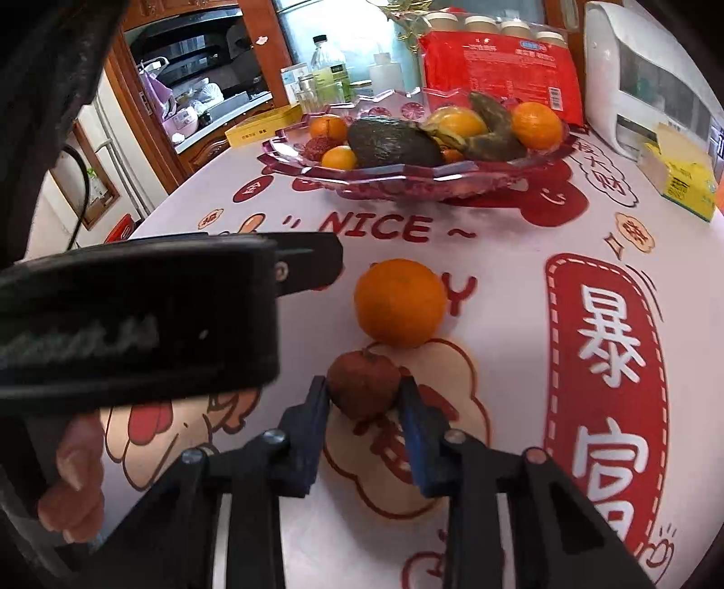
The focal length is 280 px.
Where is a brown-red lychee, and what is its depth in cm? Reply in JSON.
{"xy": [364, 385], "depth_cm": 11.2}
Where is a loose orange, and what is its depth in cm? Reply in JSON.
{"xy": [401, 301], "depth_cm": 12.1}
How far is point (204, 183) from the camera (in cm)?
40.8
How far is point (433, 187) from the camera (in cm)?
13.8
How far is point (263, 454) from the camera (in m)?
0.07
